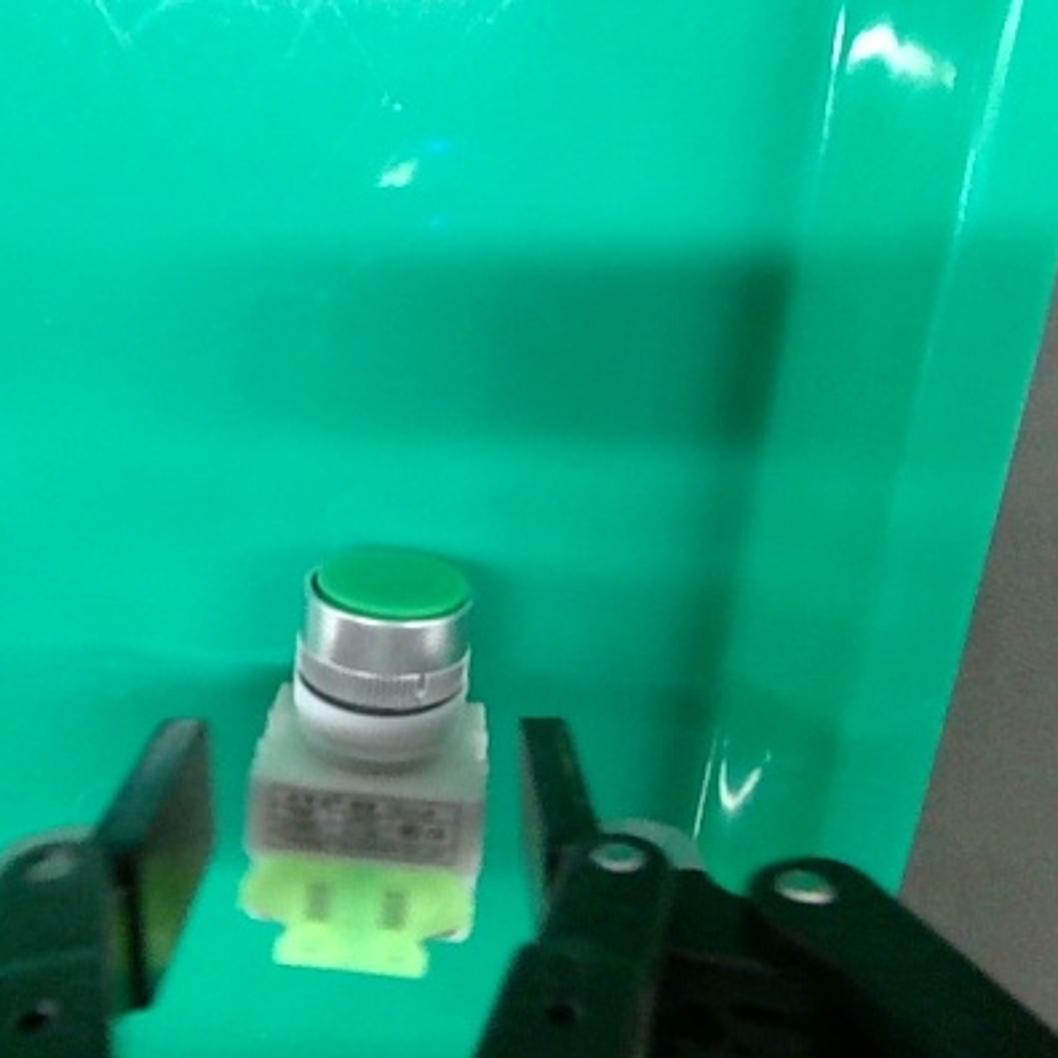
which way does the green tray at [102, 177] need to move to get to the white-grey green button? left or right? right
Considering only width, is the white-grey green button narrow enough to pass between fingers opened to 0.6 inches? No
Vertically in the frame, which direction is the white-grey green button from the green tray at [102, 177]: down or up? down
